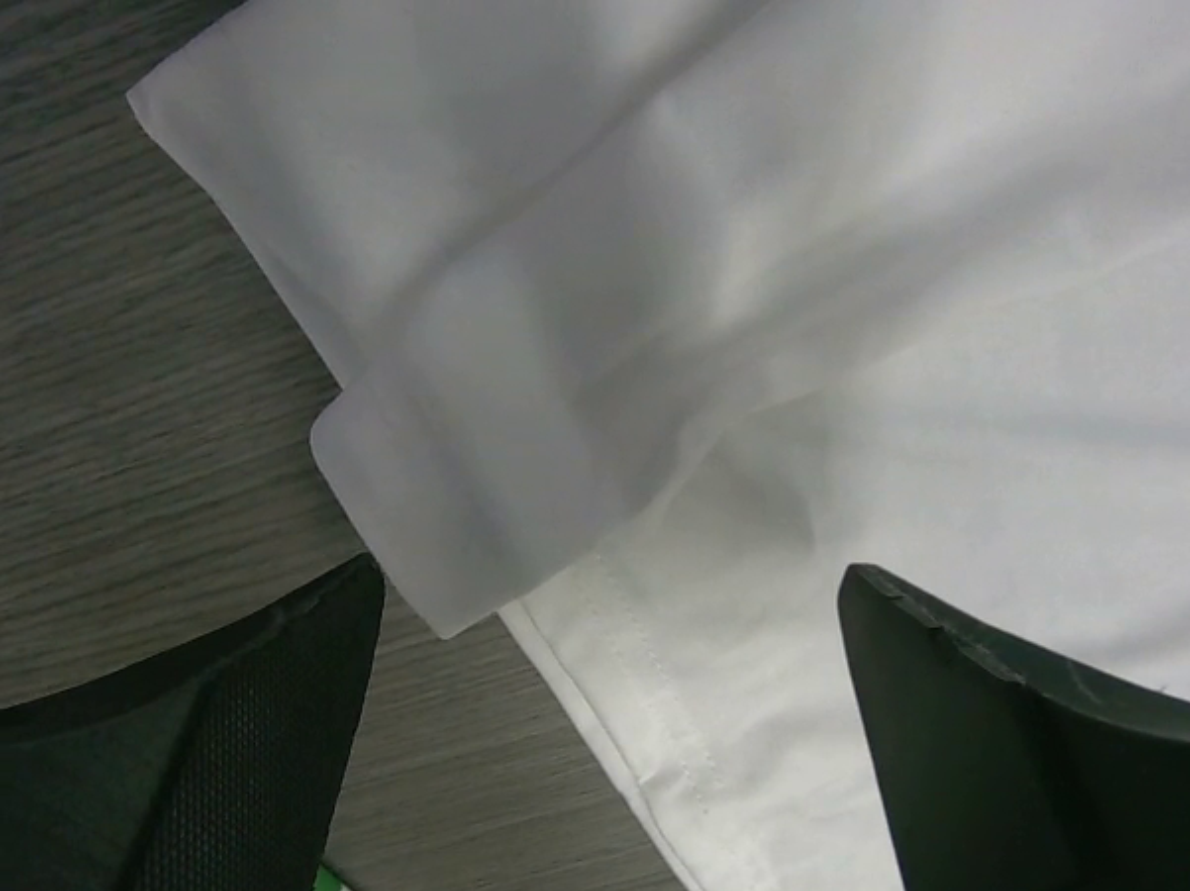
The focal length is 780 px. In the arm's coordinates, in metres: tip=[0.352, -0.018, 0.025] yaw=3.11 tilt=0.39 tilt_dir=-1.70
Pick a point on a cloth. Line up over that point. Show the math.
Cloth: at (701, 305)
Spot straight below the gripper: (616, 543)
Gap right in the image ≈ 0.015 m
Gap up in the image ≈ 0.050 m
Image right, in the arm's axes = (cos(yaw), sin(yaw)) = (cos(3.11), sin(3.11)) = (-1.000, 0.032)
Image up, in the arm's axes = (-sin(yaw), cos(yaw)) = (-0.032, -1.000)
Move = gap right × image right + gap up × image up = 0.015 × (-1.000, 0.032) + 0.050 × (-0.032, -1.000) = (-0.017, -0.050) m
Goal = tip + move = (0.352, -0.018) + (-0.017, -0.050) = (0.335, -0.068) m
Distance to move = √((-0.017)² + (-0.050)²) = 0.053 m
Lined up already (within 0.02 m)? 0.053 ≥ 0.02, so no
